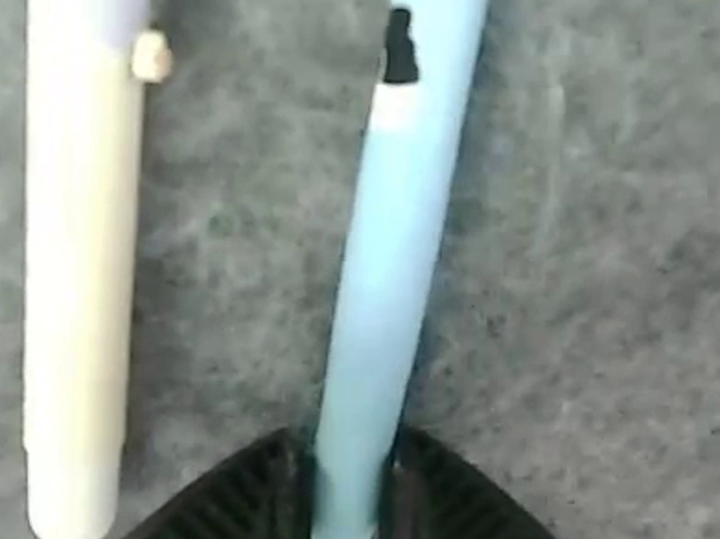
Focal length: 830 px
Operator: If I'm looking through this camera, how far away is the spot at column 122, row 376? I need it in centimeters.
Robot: approx. 11.1 centimeters
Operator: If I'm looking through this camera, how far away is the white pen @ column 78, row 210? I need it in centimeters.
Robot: approx. 10.0 centimeters
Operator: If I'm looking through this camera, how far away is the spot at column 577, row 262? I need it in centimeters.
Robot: approx. 11.4 centimeters
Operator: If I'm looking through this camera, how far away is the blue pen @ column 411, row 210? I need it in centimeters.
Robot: approx. 10.0 centimeters
